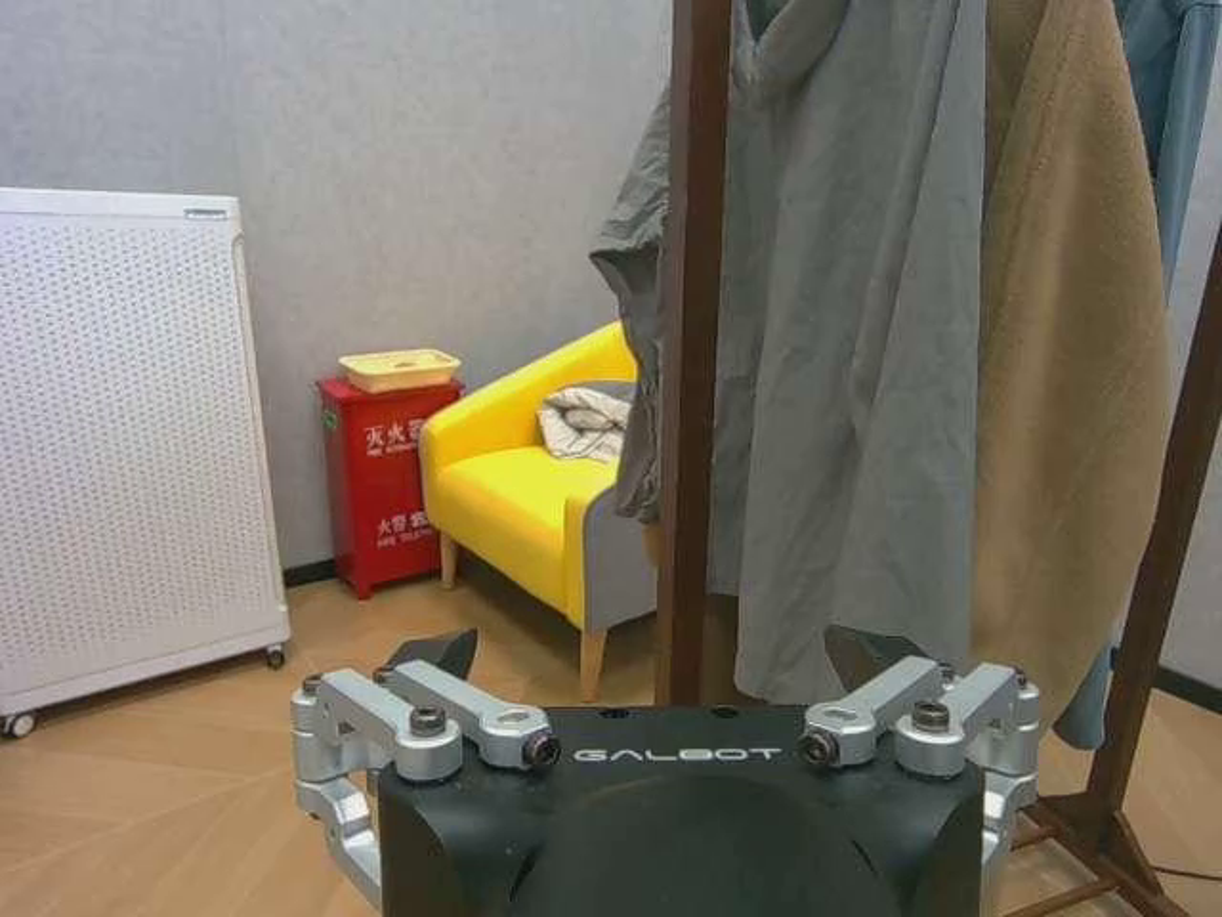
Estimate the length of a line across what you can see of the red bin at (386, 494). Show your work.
True span ≈ 52.1 cm
Endpoints: (383, 582), (390, 393)
Apparent span = sqrt((390 - 383)^2 + (582 - 393)^2) = 189 px
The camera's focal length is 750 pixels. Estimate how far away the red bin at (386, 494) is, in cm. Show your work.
Depth = focal length * true span / apparent span = 750 * 52.1 / 189 = 206.7 cm
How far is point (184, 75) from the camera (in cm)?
169.4
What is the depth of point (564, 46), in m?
2.210
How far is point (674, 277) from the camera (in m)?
0.639
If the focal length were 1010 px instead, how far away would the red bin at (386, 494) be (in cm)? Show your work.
Depth = focal length * true span / apparent span = 1010 * 52.1 / 189 = 278.4 cm
